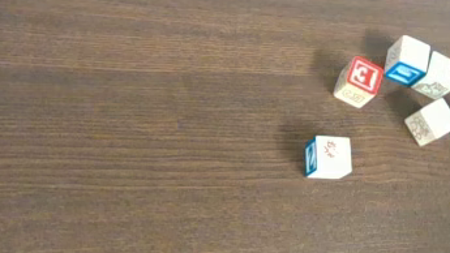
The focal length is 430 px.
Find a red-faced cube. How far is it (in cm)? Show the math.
Location: (360, 76)
Edge pixels: (348, 103), (369, 61)
Apparent size = √((369 - 348)² + (103 - 61)²) = 47 px
Physical size ≈ 4.2 cm
Distance = focal length · physical size / apparent size = 430 · 4.2 / 47 = 38.4 cm
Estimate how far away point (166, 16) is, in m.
0.39
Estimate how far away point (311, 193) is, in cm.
37.6
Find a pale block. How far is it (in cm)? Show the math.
Location: (438, 81)
Edge pixels: (428, 95), (449, 59)
Apparent size = √((449 - 428)² + (95 - 59)²) = 42 px
Physical size ≈ 3.9 cm
Distance = focal length · physical size / apparent size = 430 · 3.9 / 42 = 39.9 cm
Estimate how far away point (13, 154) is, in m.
0.33
